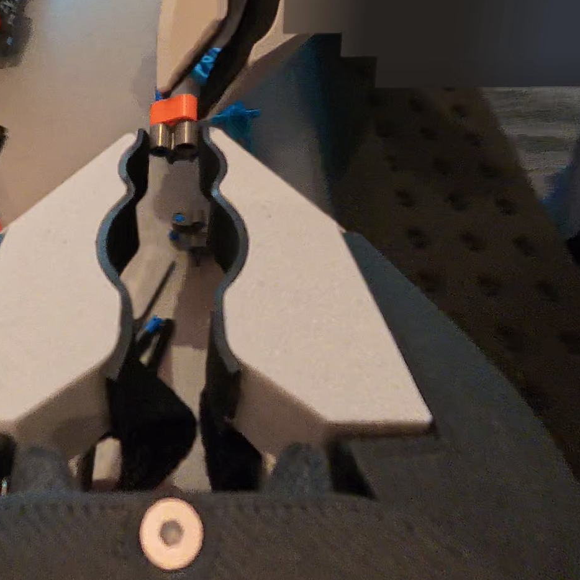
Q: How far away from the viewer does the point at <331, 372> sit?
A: 0.076 m
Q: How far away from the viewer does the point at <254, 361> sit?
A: 0.074 m
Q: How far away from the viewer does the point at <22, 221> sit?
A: 0.087 m
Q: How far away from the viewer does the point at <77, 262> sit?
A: 0.082 m
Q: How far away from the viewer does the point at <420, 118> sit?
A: 0.274 m
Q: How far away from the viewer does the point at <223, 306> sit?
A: 0.081 m
